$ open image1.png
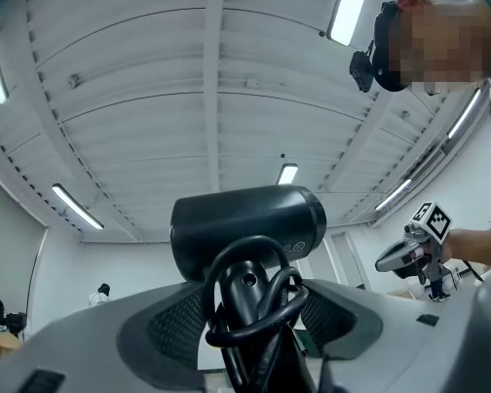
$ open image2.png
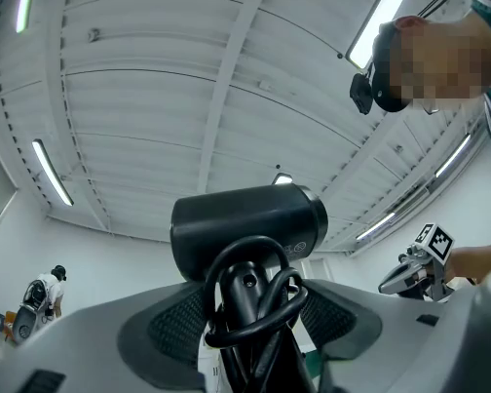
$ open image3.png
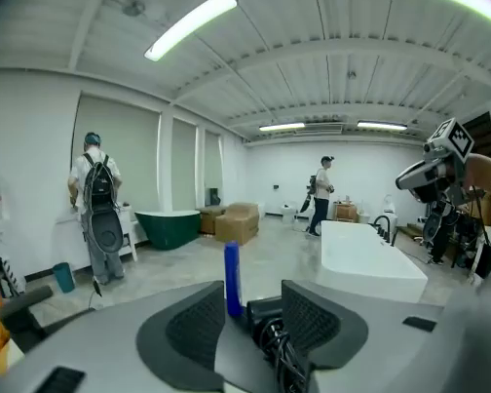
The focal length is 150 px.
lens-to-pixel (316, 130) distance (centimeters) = 429
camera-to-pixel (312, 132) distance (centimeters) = 443
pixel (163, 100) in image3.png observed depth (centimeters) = 295
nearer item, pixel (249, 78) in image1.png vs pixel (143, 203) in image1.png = pixel (249, 78) in image1.png
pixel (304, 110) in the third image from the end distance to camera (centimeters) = 159
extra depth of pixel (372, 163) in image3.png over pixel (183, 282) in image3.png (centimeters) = 257
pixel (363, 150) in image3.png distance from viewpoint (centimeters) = 436
